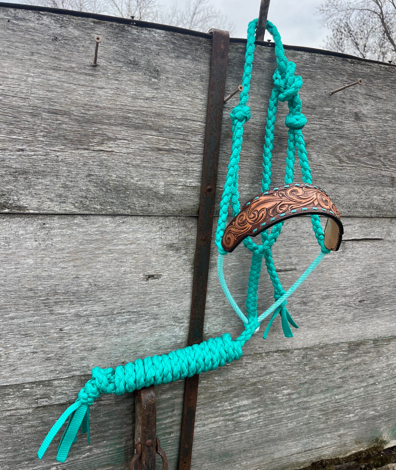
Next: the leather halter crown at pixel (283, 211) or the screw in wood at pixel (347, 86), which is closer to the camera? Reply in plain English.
It looks like the leather halter crown is nearer.
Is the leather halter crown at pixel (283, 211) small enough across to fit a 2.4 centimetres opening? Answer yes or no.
no
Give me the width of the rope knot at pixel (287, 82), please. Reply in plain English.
Close to 5.5 centimetres.
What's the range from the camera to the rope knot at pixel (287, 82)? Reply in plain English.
Approximately 79.3 centimetres.
